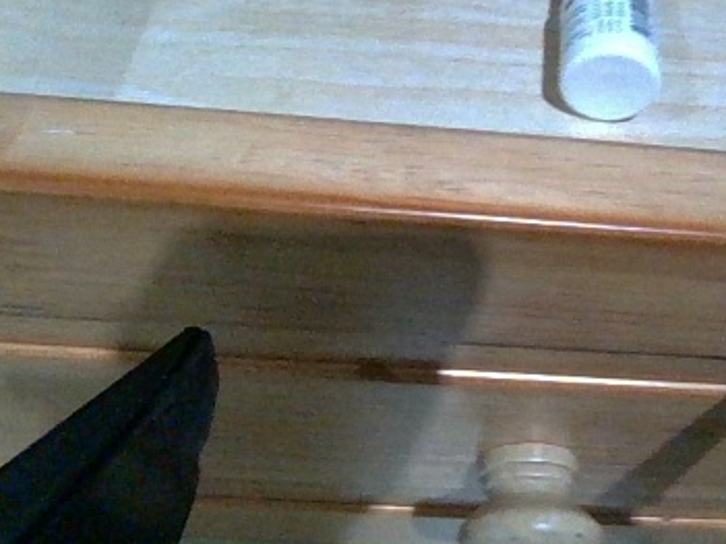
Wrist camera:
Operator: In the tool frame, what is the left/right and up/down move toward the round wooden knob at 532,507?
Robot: Right by 0.2 cm and down by 4.7 cm
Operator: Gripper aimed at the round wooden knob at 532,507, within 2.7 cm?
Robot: No
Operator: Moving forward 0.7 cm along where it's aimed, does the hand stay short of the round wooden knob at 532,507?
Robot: Yes
